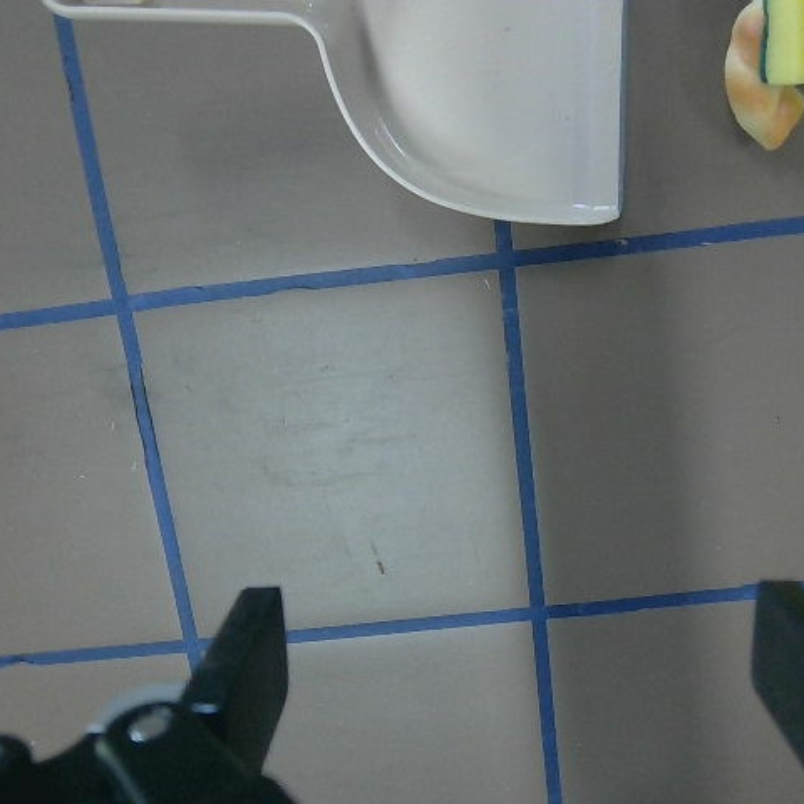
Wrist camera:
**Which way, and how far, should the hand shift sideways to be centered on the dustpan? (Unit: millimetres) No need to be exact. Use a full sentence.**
The lateral move that lines the hand up with the dustpan is 6 mm to the left.

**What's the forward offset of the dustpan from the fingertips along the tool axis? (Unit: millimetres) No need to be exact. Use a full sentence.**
The gripper's remaining advance to be level with the dustpan is 325 mm.

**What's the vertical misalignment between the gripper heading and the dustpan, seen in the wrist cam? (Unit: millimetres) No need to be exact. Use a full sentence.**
The up/down move of the end effector in its own frame that lines it up with the dustpan is 146 mm up.

